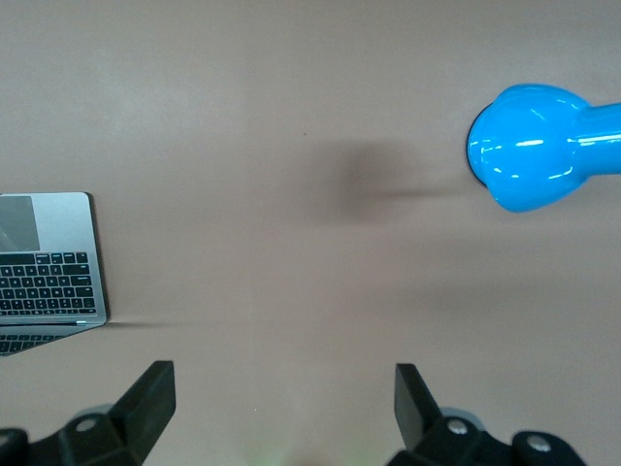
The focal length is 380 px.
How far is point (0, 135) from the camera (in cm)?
54.4
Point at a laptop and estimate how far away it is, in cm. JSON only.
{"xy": [52, 291], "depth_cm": 58.5}
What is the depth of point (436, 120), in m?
0.547
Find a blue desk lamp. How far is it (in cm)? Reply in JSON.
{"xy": [538, 143], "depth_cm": 29.8}
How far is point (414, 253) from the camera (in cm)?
58.8
